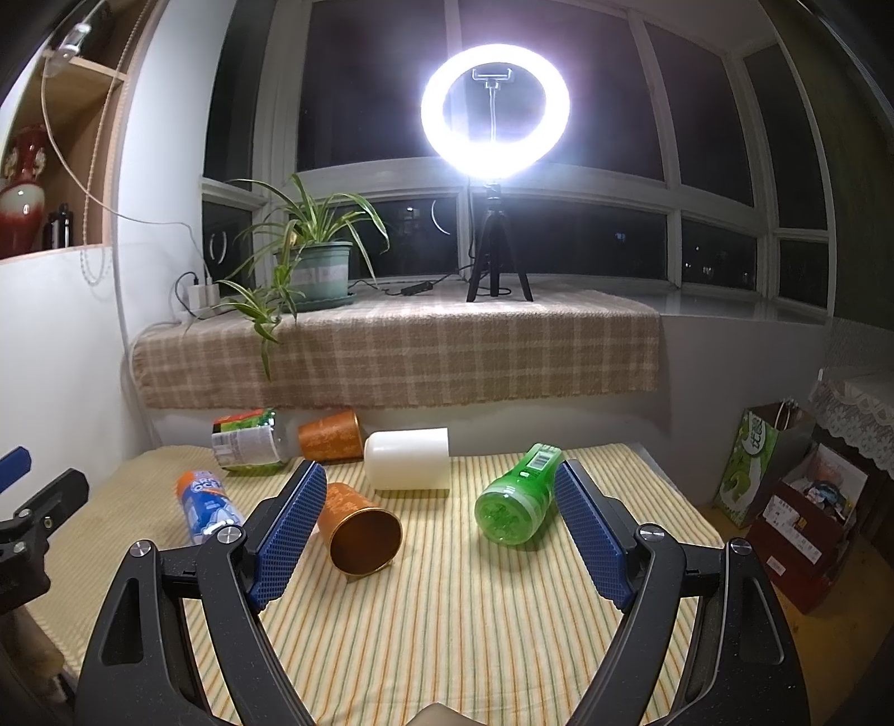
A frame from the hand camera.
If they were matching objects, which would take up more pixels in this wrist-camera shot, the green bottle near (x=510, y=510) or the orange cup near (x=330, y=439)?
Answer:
the green bottle
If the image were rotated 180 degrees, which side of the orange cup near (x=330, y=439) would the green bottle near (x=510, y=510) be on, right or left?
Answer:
left
